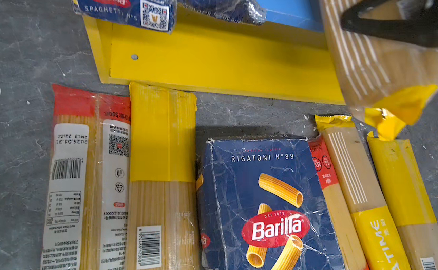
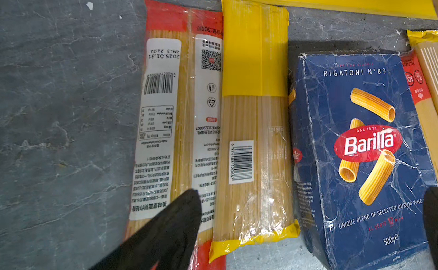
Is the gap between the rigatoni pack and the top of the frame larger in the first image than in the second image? Yes.
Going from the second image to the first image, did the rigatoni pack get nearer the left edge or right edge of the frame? Left edge.
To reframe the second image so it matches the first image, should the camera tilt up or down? Up.
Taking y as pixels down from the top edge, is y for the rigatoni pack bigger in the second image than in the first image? No.
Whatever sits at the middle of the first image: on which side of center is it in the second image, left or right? Right.
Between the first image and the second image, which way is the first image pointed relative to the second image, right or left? Right.
